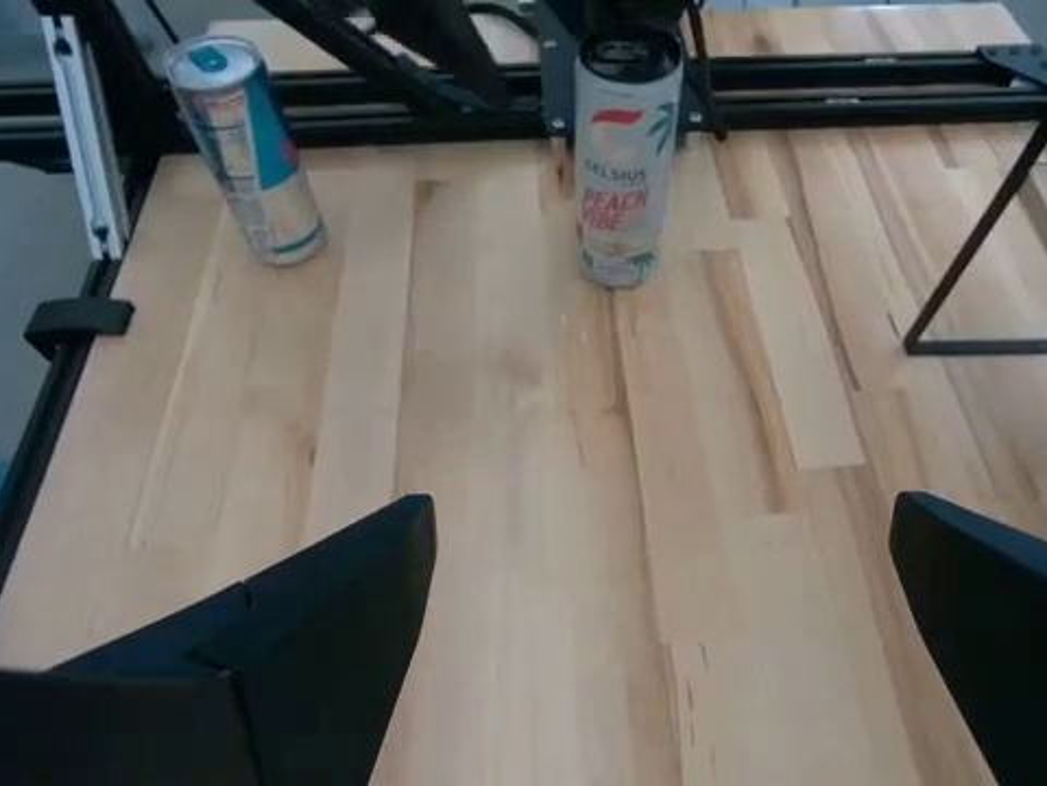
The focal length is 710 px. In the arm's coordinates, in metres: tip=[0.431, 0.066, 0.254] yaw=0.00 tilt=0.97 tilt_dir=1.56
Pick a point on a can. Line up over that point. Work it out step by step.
Can: pixel (633, 55)
Going straight down, the gripper lands at: (616, 766)
Error right in the image ≈ 0.007 m
Error up in the image ≈ 0.303 m
Image right, in the arm's axes = (cos(yaw), sin(yaw)) = (cos(0.00), sin(0.00)) = (1.000, 0.000)
Image up, in the arm's axes = (-sin(yaw), cos(yaw)) = (0.000, 1.000)
Move = error right × image right + error up × image up = 0.007 × (1.000, 0.000) + 0.303 × (0.000, 1.000) = (0.007, 0.303) m
Goal = tip + move = (0.431, 0.066) + (0.007, 0.303) = (0.438, 0.369) m
Distance to move = √(0.007² + 0.303²) = 0.303 m
Lined up to begin with (within 0.02 m)? 0.303 ≥ 0.02, so no
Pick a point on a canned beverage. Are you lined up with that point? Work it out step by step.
Canned beverage: pixel (214, 68)
Going straight down, the gripper lands at: (616, 766)
Error right in the image ≈ -0.219 m
Error up in the image ≈ 0.317 m
Image right, in the arm's axes = (cos(yaw), sin(yaw)) = (cos(0.00), sin(0.00)) = (1.000, 0.000)
Image up, in the arm's axes = (-sin(yaw), cos(yaw)) = (0.000, 1.000)
Move = error right × image right + error up × image up = -0.219 × (1.000, 0.000) + 0.317 × (0.000, 1.000) = (-0.219, 0.317) m
Goal = tip + move = (0.431, 0.066) + (-0.219, 0.317) = (0.212, 0.383) m
Distance to move = √((-0.219)² + 0.317²) = 0.385 m
Lined up (within 0.02 m)? 0.385 ≥ 0.02, so no
